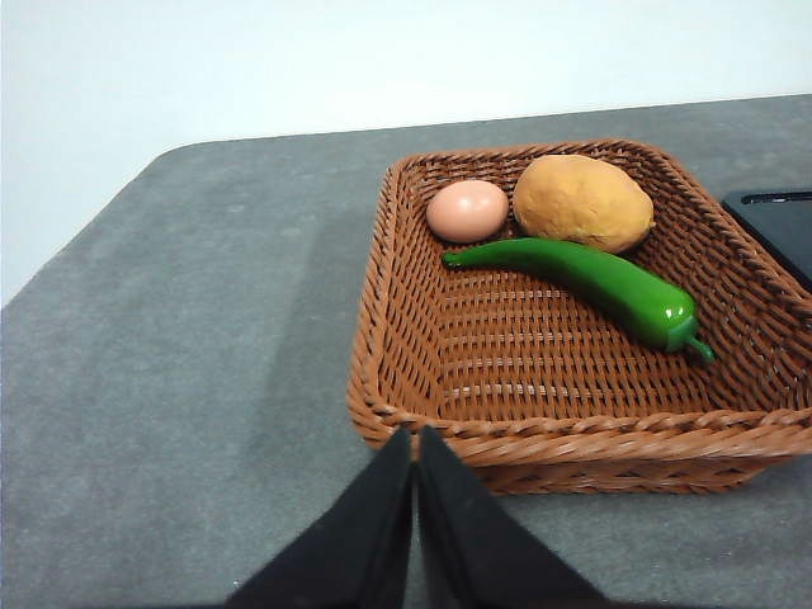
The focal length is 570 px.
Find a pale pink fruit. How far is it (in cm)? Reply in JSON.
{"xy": [466, 211], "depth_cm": 39.3}
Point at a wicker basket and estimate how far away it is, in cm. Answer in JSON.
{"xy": [419, 319], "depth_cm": 31.1}
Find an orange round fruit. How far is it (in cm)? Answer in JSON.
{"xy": [582, 202], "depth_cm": 35.4}
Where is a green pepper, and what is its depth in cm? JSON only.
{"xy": [596, 283], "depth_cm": 31.8}
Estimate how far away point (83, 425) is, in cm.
29.9
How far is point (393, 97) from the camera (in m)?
0.677
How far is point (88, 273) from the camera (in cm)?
43.7
